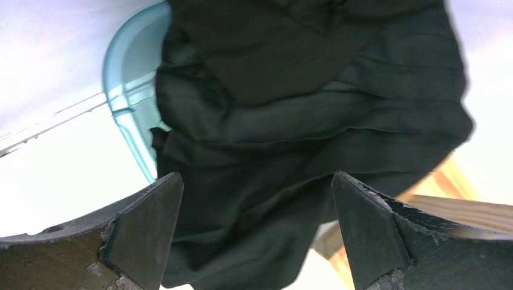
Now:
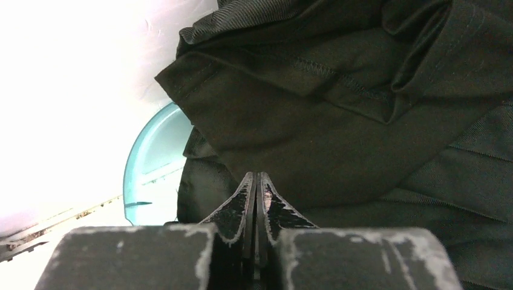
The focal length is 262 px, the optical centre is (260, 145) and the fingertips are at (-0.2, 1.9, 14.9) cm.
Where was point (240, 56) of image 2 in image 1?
out of view
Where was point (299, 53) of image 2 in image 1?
out of view
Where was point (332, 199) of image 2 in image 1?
[293, 91]
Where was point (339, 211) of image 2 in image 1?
[297, 101]
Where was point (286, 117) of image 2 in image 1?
[260, 26]
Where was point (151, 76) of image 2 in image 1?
out of view
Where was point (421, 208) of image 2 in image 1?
[346, 94]
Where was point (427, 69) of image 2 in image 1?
out of view
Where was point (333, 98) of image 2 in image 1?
[294, 12]
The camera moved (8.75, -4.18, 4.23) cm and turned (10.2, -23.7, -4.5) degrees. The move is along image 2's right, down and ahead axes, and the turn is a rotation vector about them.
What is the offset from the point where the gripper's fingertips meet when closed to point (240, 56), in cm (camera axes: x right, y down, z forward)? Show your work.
In image 1: out of view, so can't triangulate
Depth ≈ 16.2 cm
Right of the camera = (x − centre x) × depth ÷ focal length = (240 − 260) × 16.2 ÷ 262 = -1.2 cm
Down from the camera = (y − centre y) × depth ÷ focal length = (56 − 145) × 16.2 ÷ 262 = -5.5 cm
From the fingertips = (right, down, depth) − fingertips = (-1.2, -5.5, 16.2) − (-0.2, 1.9, 14.9) = (-1.0, -7.4, 1.3) cm
Between the fingers? no
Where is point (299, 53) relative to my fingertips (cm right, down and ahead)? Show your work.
In image 1: out of view, so can't triangulate
Depth ≈ 16.4 cm
Right of the camera = (x − centre x) × depth ÷ focal length = (299 − 260) × 16.4 ÷ 262 = 2.4 cm
Down from the camera = (y − centre y) × depth ÷ focal length = (53 − 145) × 16.4 ÷ 262 = -5.8 cm
From the fingertips = (right, down, depth) − fingertips = (2.4, -5.8, 16.4) − (-0.2, 1.9, 14.9) = (2.6, -7.7, 1.5) cm
Between the fingers? no
